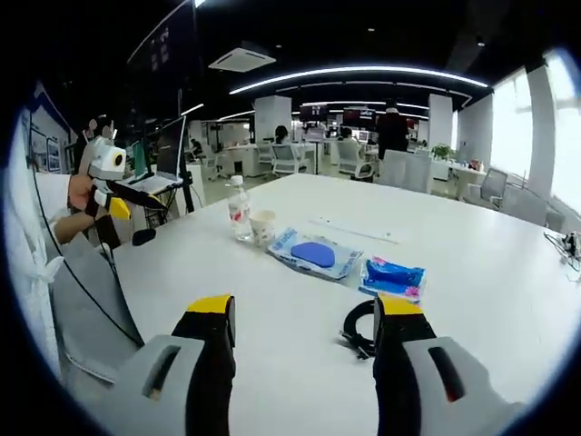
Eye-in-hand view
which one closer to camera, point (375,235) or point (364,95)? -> Point (375,235) is closer to the camera.
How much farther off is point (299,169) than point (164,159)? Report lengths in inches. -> The gap is 97.0 inches.
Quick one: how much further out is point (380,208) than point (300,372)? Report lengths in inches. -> That's about 20.5 inches.
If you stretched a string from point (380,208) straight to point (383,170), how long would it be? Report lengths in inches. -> My estimate is 39.4 inches.
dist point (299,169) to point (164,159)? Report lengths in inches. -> 101.4 inches
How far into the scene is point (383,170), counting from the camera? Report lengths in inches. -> About 61.2 inches from the camera.
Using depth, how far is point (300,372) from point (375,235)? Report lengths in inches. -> About 16.9 inches apart.
